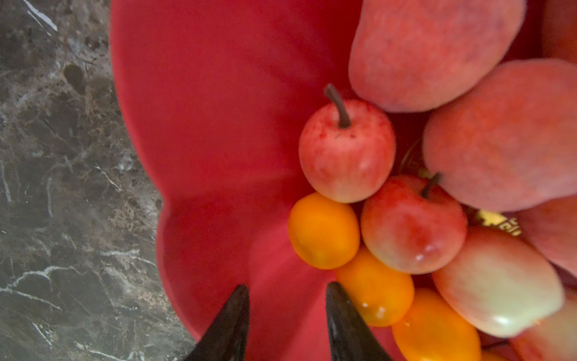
Does point <177, 146> lie farther from the camera than point <306, 335>?
a) No b) Yes
-> a
Given 0.2 meters, is point <263, 177> nearer the camera than that?
a) No b) Yes
-> b
Hey, which is nearer the camera, point <74, 297> or point <355, 47>?
a) point <74, 297> b) point <355, 47>
-> b
